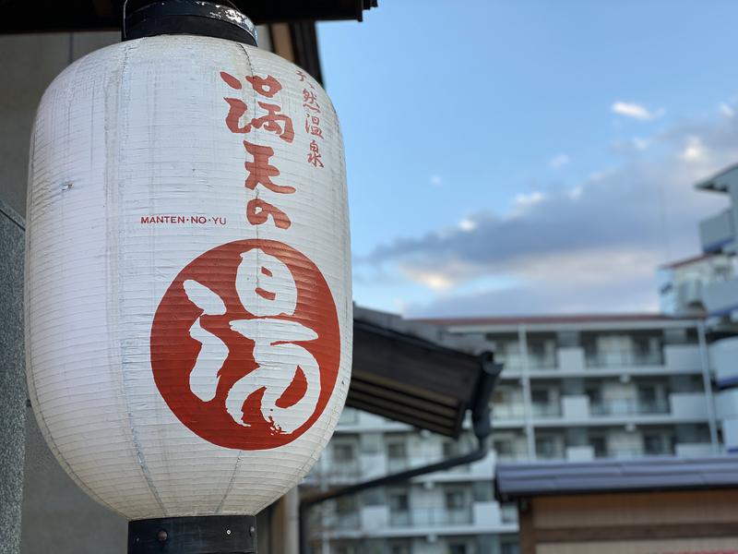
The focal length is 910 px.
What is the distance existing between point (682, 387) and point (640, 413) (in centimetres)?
246

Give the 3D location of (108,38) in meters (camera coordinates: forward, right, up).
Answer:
(6.20, -1.78, 1.63)

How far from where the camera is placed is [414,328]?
7875mm

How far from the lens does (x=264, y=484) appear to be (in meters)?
2.94

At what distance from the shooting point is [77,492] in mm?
5402

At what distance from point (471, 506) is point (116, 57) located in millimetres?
41770

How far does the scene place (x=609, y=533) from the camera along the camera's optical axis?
835cm

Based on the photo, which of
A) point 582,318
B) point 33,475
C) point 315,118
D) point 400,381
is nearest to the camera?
point 315,118

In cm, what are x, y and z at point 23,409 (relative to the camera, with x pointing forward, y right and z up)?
(378, -144, -55)

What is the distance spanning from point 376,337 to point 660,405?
130ft

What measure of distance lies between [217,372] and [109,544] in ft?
10.5

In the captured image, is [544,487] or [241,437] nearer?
[241,437]

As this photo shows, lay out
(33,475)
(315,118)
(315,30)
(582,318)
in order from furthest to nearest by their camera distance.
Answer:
(582,318)
(315,30)
(33,475)
(315,118)

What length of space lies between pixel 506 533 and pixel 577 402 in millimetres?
7169

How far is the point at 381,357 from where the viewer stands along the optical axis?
7.99m

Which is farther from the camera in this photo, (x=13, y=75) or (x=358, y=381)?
(x=358, y=381)

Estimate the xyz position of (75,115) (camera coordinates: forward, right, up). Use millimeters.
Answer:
(3012, -976, 535)

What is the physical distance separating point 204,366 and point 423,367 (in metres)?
5.33

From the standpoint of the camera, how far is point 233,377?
2.77 metres

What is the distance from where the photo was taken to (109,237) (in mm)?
2828

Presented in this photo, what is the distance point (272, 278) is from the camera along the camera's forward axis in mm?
2887

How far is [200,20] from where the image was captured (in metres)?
3.30

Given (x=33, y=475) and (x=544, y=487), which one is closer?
(x=33, y=475)
